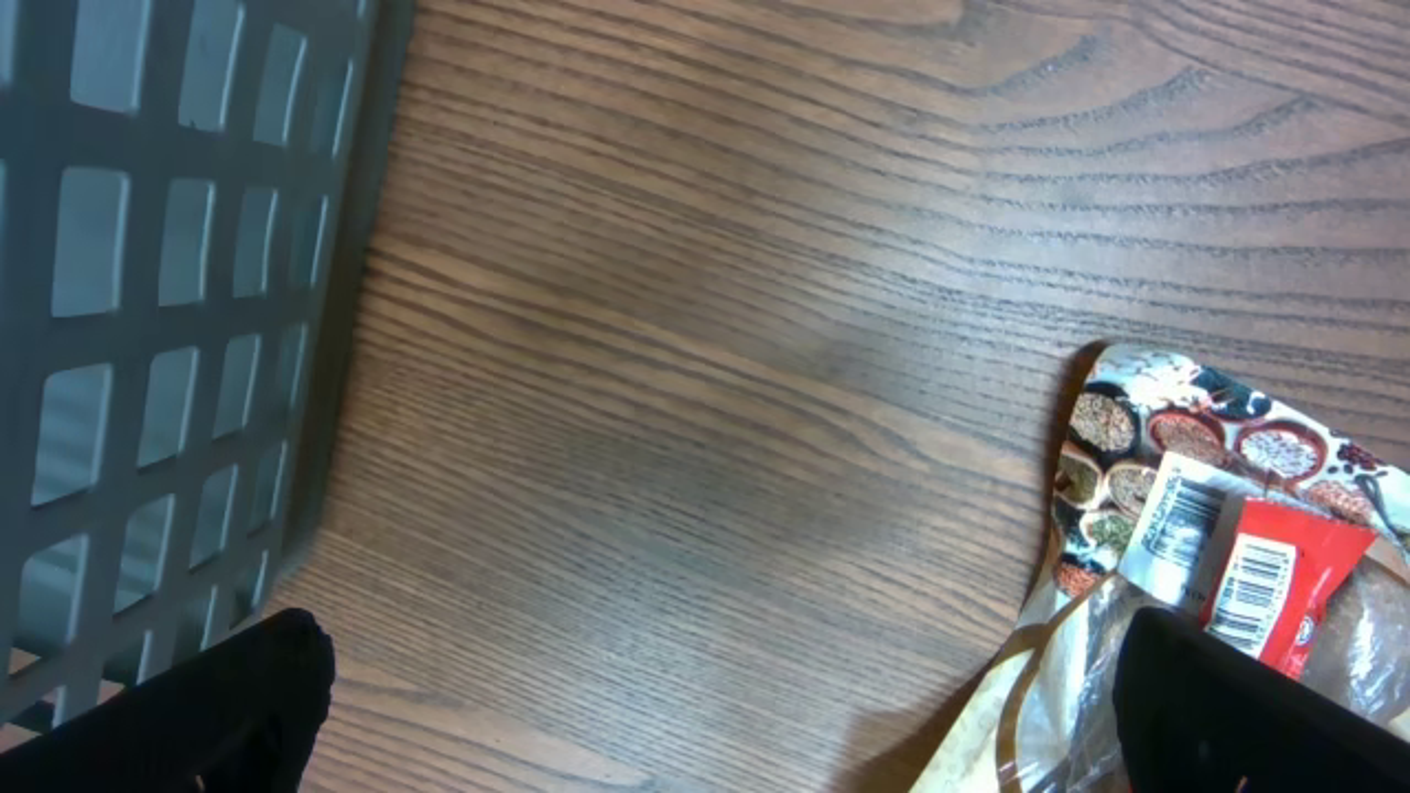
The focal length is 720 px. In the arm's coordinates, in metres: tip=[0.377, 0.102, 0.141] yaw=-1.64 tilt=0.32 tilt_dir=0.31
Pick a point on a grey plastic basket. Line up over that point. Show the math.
Grey plastic basket: pixel (179, 100)
Spot straight below the gripper: (760, 432)
Error right in the picture ~ -0.106 m
Error up in the picture ~ 0.081 m
Picture right, in the arm's axes = (cos(yaw), sin(yaw)) = (cos(-1.64), sin(-1.64)) = (-0.069, -0.998)
Picture up, in the arm's axes = (-sin(yaw), cos(yaw)) = (0.998, -0.069)
Move = error right * picture right + error up * picture up = -0.106 * (-0.069, -0.998) + 0.081 * (0.998, -0.069) = (0.088, 0.100) m
Target = tip + move = (0.377, 0.102) + (0.088, 0.100) = (0.465, 0.202) m
Distance to move = sqrt(0.088**2 + 0.100**2) = 0.133 m
Lined up before the move (within 0.02 m)? 0.133 >= 0.02, so no
